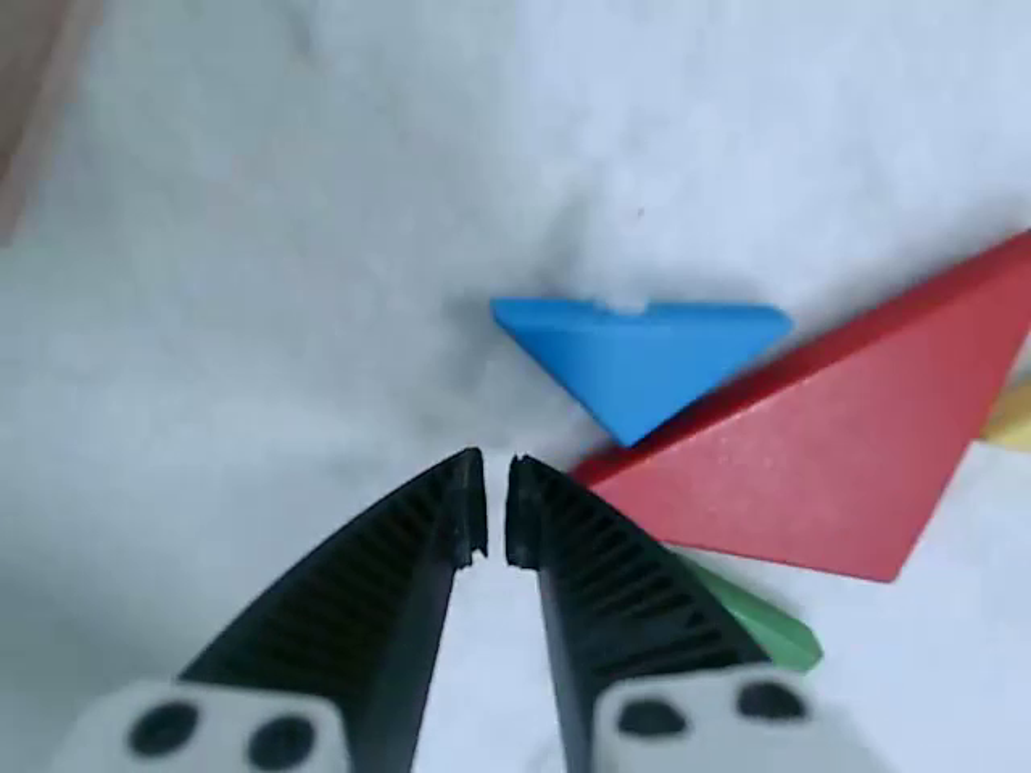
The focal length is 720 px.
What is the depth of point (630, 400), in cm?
11.8
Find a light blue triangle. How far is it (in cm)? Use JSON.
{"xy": [637, 355], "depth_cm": 11.5}
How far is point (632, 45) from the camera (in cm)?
10.7
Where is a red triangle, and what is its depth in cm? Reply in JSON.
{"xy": [822, 467], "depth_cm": 12.5}
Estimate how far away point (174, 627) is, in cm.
14.7
